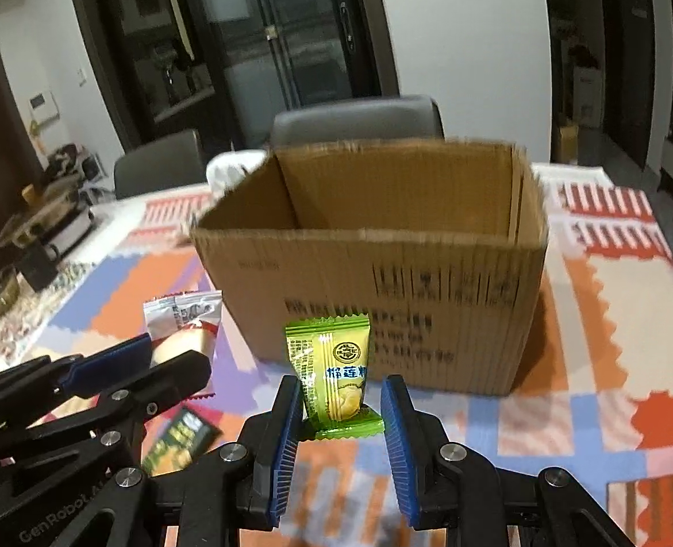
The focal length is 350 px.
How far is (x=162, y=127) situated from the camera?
1938 mm

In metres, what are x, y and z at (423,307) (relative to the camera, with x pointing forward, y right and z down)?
(0.204, 0.051, 0.020)

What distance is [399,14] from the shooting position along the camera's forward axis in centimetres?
100.9

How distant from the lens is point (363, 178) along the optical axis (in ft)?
1.061

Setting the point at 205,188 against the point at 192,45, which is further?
the point at 192,45

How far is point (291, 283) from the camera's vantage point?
0.759 feet

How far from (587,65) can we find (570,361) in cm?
355.6

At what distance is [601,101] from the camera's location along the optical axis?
7.615ft

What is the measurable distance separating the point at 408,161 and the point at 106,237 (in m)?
0.753

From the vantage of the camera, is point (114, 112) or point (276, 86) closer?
point (276, 86)

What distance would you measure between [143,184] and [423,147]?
933mm

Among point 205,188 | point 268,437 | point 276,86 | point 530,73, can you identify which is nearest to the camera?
point 268,437

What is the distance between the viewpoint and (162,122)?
193.9cm

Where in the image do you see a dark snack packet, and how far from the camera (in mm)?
(181, 438), 263 mm

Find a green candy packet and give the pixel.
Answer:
(336, 377)

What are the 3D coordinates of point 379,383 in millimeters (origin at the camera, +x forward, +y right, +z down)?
(285, 36, 92)

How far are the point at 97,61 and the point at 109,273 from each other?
66.57 inches

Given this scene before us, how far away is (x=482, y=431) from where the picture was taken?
0.756ft

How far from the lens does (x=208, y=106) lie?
2345mm
